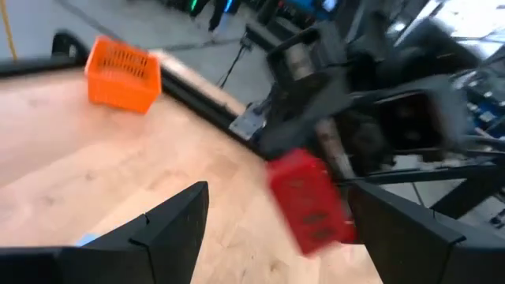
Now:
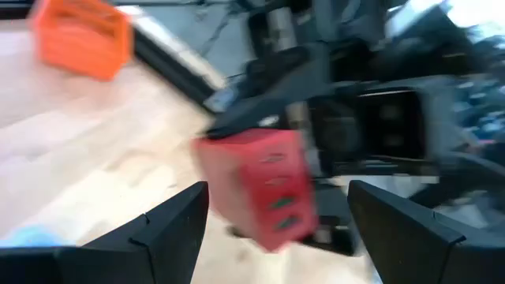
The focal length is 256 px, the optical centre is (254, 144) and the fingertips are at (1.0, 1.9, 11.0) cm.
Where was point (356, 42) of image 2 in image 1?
[360, 57]
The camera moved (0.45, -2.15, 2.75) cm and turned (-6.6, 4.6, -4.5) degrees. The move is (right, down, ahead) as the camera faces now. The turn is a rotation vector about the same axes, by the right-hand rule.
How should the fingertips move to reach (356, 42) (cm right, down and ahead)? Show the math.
Same point in image 1: (360, 57)
Lens distortion: small
With the camera's turn undone = (360, 57) rotated by (6.6, -4.6, 4.5) degrees = (348, 34)
Shift in x = 348 - 356 = -8 px, too small to triangulate
Depth ≈ 22.7 cm
Right of the camera = (x - centre x) × depth / focal length = (356 - 254) × 22.7 / 256 = 9.0 cm
Down from the camera = (y - centre y) × depth / focal length = (42 - 144) × 22.7 / 256 = -9.0 cm
From the fingertips = (right, down, depth) - fingertips = (9.0, -9.0, 22.7) - (1.0, 1.9, 11.0) = (8.0, -10.9, 11.7) cm
Between the fingers? no
